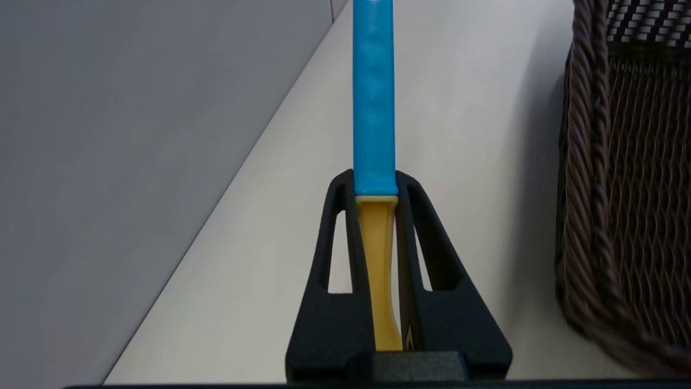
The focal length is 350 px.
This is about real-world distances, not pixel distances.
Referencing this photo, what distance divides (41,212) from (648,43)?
44.2 cm

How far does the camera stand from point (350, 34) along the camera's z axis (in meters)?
0.356

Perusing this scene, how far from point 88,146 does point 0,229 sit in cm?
5.0

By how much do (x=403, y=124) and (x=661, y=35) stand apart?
0.225 metres

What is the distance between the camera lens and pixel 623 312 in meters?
0.141

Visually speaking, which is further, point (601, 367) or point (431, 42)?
point (431, 42)

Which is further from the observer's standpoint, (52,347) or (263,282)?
(263,282)

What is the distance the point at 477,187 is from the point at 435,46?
6.14 inches

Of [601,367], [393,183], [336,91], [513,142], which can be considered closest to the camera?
[393,183]

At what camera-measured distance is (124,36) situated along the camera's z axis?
172mm

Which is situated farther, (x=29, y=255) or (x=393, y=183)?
(x=29, y=255)

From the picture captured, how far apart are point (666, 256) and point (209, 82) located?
33.4 cm

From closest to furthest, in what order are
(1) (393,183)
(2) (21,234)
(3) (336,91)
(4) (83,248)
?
(1) (393,183) < (2) (21,234) < (4) (83,248) < (3) (336,91)

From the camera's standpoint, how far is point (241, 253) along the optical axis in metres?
0.266

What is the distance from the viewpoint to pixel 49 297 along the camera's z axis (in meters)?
0.180

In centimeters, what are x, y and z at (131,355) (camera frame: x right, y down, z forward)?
(-15.2, 10.9, 24.0)

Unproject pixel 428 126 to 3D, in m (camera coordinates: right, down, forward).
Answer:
(0.068, -0.063, 0.302)

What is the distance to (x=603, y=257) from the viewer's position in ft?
0.471

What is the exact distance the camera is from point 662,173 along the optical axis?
26.1 cm

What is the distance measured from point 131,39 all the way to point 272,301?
0.180 meters

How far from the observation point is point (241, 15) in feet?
0.788

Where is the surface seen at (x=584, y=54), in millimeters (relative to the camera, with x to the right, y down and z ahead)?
(126, -78, 185)

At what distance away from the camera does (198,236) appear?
274 mm
